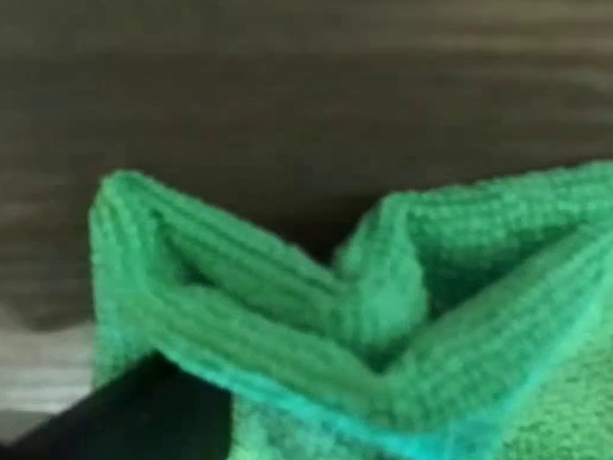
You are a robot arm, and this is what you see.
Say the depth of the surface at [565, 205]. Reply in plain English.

Looks like 5.0 inches.

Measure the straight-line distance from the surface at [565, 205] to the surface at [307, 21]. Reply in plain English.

Roughly 1.8 inches.

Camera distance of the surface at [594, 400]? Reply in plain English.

The surface at [594, 400] sits about 5.7 inches away.

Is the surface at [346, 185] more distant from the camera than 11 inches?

No

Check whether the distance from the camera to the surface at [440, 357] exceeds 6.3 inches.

No

